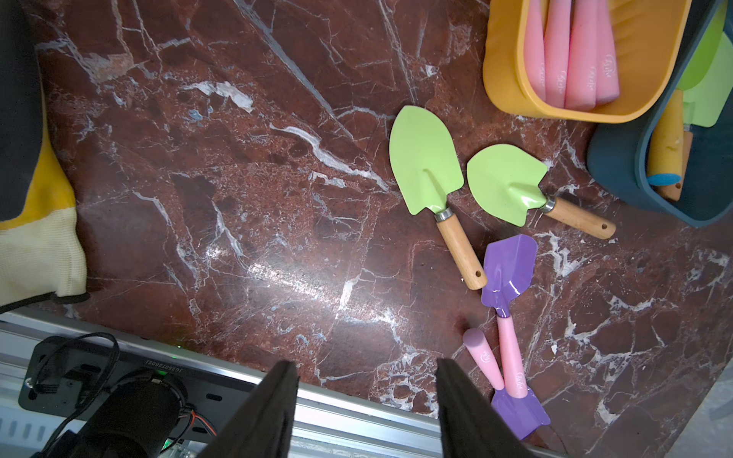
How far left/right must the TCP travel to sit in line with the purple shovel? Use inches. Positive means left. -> -6.6
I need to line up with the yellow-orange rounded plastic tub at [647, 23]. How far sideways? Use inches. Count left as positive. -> -10.6
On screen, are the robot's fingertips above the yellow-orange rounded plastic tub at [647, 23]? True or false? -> False
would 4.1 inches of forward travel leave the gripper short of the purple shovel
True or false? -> True
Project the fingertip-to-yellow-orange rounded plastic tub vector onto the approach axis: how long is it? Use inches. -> 9.3
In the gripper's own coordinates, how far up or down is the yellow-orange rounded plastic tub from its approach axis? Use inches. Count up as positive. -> +5.5
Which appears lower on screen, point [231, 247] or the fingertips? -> The fingertips
